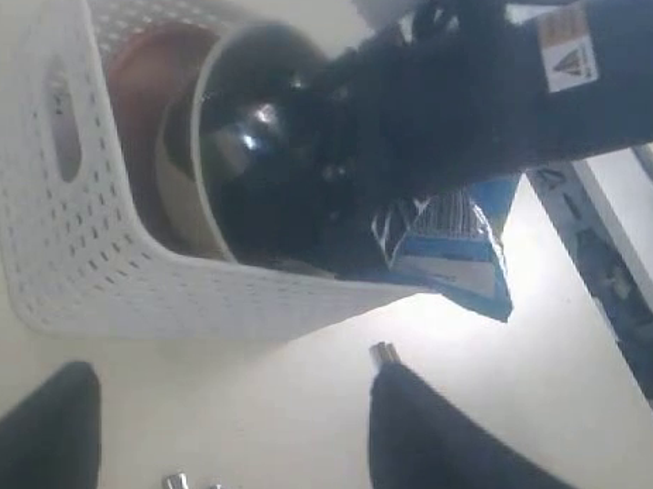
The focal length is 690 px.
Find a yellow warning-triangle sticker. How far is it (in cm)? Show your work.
Pixel: (574, 55)
Endpoints: (558, 10), (574, 86)
Span in the image = √((574 - 558)² + (86 - 10)²) = 78 px
Physical span ≈ 2.6 cm
Distance from the camera = focal length · physical span / span in the image = 690 · 2.6 / 78 = 23.0 cm
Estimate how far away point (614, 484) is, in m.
0.66
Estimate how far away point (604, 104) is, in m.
0.22
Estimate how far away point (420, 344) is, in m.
0.51
